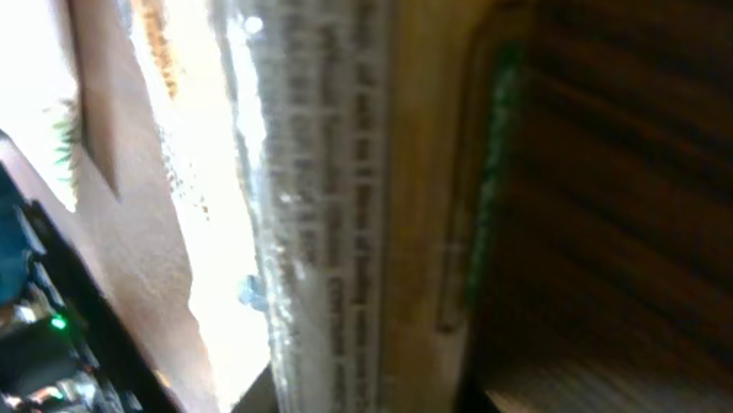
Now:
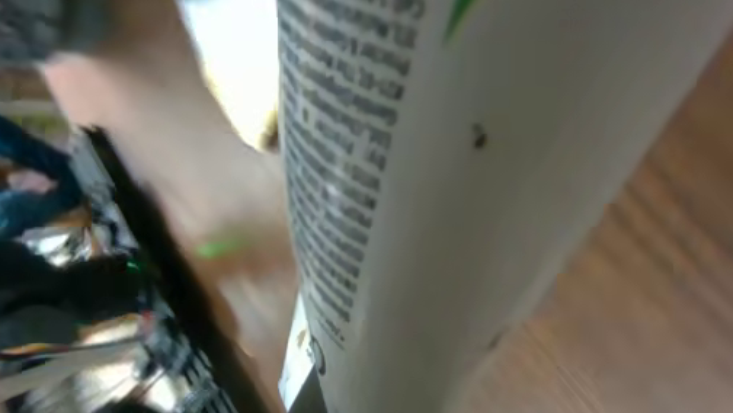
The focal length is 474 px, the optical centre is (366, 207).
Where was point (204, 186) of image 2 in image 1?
[80, 222]
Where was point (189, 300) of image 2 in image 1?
[120, 345]
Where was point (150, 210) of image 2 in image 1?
[80, 264]
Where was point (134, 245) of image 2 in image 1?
[62, 303]
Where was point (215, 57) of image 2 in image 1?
out of view
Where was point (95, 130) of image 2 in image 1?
[35, 205]
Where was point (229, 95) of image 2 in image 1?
out of view
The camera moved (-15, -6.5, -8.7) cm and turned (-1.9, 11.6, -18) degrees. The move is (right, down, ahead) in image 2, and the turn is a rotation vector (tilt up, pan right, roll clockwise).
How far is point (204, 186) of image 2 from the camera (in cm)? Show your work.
In image 1: (80, 222)
Lens distortion: small
Without the rotation = (80, 222) rotated by (1.9, -11.6, 18) degrees = (-57, 87)
Shift in x = -57 - 204 = -261 px
Pixels from centre = -57 - 366 = -423 px
Depth = (focal length · move right - pixels from centre · move ahead) / shift = (474 · (-15) - (-423) · (-8.7)) / (-261) = (-7110 - 3680.1) / (-261) = -10790.1 / (-261) = 41.3 cm
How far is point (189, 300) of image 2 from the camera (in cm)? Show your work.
In image 1: (120, 345)
Lens distortion: small
Without the rotation = (120, 345) rotated by (1.9, -11.6, 18) degrees = (-49, 237)
Shift in x = -49 - 189 = -238 px
Pixels from centre = -49 - 366 = -415 px
Depth = (focal length · move right - pixels from centre · move ahead) / shift = (474 · (-15) - (-415) · (-8.7)) / (-238) = (-7110 - 3610.5) / (-238) = -10720.5 / (-238) = 45.0 cm
